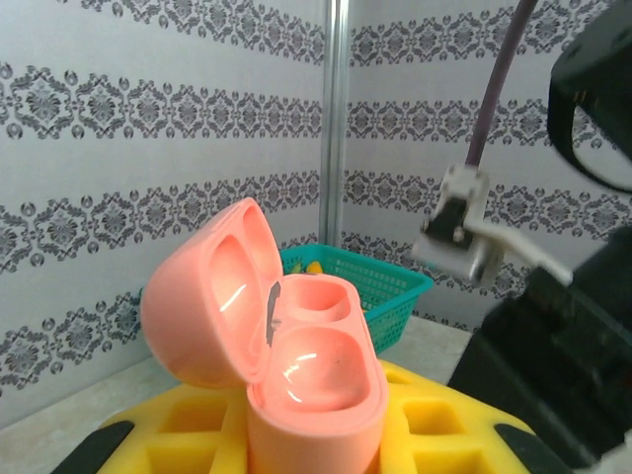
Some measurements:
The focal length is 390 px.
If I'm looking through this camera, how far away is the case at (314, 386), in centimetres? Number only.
6.5

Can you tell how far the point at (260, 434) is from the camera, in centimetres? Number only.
5.5

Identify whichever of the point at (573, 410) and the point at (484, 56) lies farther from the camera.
point at (484, 56)

